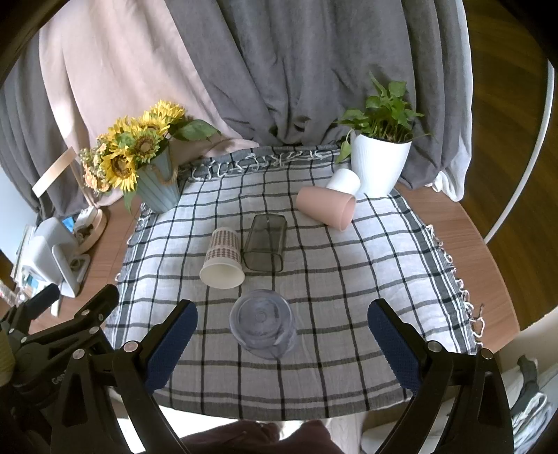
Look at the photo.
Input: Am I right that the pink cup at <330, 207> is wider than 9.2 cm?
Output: no
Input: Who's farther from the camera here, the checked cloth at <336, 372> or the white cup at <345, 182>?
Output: white cup
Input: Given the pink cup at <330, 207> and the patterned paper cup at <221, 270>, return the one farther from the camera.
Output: pink cup
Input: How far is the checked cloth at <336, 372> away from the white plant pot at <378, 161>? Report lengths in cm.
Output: 39.6
